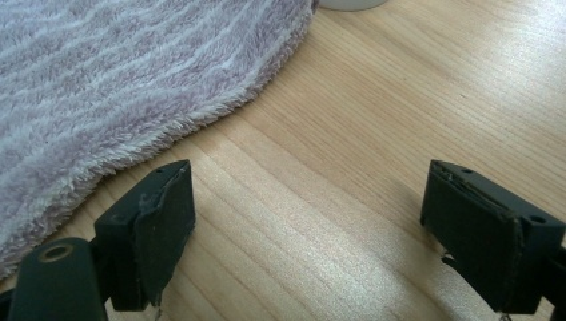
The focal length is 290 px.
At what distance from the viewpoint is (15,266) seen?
94mm

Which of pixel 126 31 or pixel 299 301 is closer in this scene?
pixel 299 301

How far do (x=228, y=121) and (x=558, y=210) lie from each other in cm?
12.9

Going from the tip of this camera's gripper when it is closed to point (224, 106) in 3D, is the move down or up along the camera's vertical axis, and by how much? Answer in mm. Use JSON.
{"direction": "up", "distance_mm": 28}

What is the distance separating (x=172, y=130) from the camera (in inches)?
4.41

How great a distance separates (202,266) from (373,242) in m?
0.058

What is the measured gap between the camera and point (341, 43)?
146 mm

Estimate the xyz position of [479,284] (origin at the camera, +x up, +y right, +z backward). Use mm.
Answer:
(-29, 46, -67)

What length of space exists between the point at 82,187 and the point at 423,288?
0.121 metres

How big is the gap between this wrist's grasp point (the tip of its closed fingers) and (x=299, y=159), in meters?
0.007

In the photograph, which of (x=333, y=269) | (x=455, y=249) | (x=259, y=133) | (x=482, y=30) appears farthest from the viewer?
(x=482, y=30)

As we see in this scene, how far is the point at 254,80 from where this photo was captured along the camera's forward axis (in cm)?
12.0

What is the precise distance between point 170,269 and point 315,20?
0.138m

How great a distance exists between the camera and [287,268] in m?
0.096

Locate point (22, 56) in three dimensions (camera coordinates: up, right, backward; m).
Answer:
(0.044, -0.110, -0.122)

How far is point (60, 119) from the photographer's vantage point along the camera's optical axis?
10.7cm

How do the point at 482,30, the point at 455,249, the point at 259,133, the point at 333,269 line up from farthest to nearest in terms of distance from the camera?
the point at 482,30 → the point at 259,133 → the point at 333,269 → the point at 455,249

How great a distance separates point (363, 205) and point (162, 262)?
0.069 meters

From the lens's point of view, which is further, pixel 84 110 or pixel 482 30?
pixel 482 30

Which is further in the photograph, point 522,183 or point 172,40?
point 172,40

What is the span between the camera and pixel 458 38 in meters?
0.147

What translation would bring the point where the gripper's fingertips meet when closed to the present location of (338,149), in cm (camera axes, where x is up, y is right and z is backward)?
(1.1, 1.4, -0.4)

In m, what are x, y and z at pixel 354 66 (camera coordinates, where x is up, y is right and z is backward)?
(0.045, 0.034, -0.138)

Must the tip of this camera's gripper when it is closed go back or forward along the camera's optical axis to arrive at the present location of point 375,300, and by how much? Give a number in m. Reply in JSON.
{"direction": "back", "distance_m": 0.021}

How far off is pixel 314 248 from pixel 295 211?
14 millimetres

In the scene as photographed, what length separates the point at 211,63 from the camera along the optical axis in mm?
124

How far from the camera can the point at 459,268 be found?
0.074m
